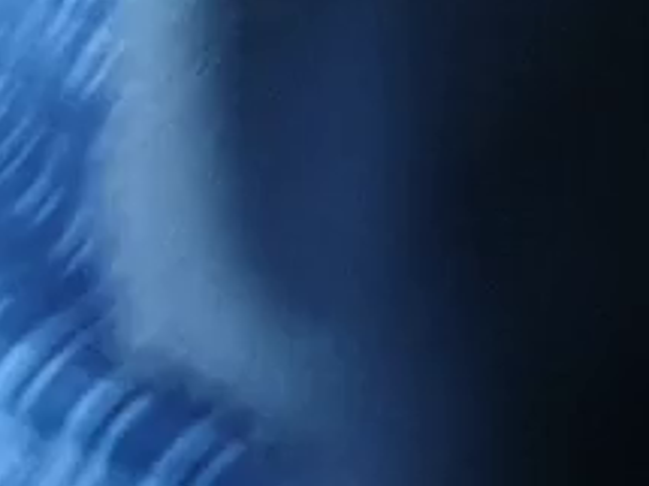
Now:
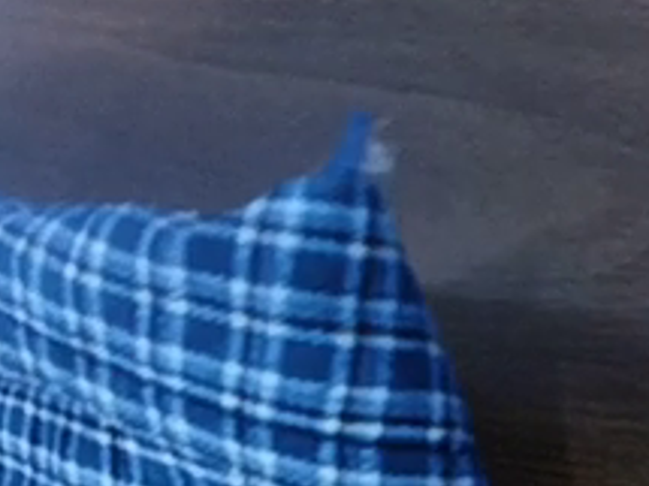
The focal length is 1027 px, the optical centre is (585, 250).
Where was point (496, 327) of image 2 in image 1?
out of view
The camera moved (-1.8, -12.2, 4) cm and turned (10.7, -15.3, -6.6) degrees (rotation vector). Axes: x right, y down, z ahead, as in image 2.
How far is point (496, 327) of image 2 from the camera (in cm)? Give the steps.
Match in image 1: out of view, so can't triangulate
Depth by eye ≈ 12.6 cm
